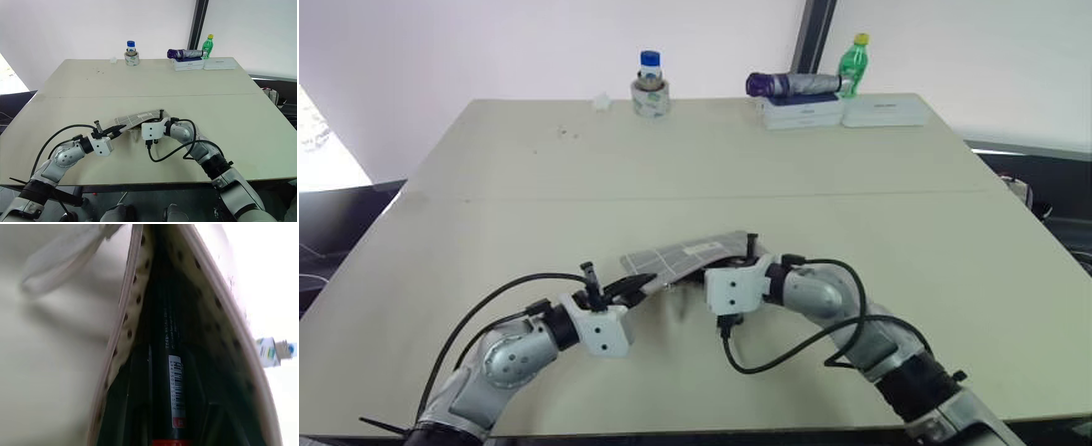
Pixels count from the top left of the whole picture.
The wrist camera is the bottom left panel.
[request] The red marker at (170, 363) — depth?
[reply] 75 millimeters
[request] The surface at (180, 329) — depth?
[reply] 91 millimeters
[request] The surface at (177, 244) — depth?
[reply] 68 millimeters
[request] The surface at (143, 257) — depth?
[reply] 73 millimeters
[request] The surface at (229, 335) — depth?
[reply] 64 millimeters
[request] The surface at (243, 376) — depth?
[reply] 64 millimeters
